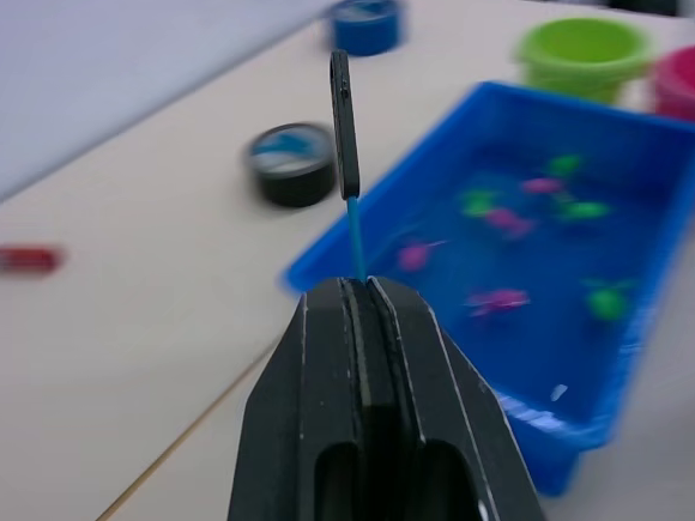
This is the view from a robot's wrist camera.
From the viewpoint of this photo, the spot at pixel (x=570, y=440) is 8 in away.
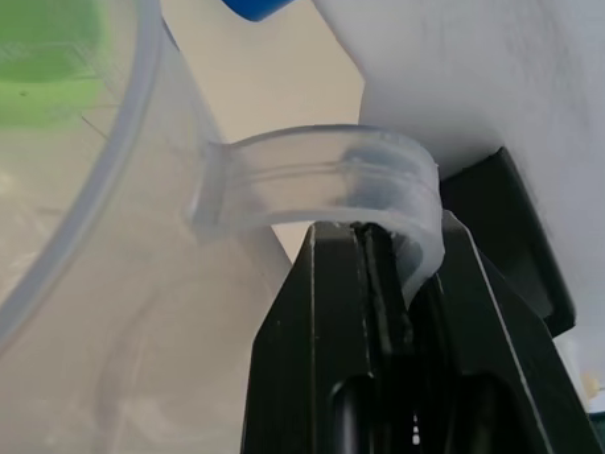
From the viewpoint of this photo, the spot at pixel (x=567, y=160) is 31 in away.
